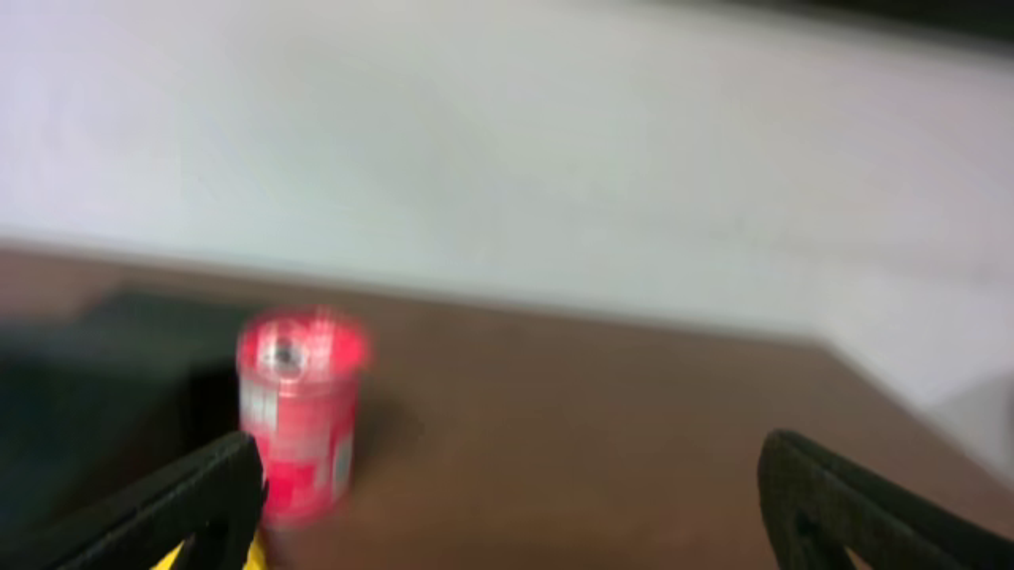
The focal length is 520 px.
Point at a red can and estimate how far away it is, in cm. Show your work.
Location: (301, 357)
Edges: (241, 416), (354, 416)
Apparent size = 354 - 241 = 113 px
Physical size: about 6.2 cm
Distance from the camera = focal length * physical size / apparent size = 520 * 6.2 / 113 = 28.5 cm
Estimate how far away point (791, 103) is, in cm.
58.2
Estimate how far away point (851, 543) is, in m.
0.072
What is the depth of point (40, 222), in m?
0.585
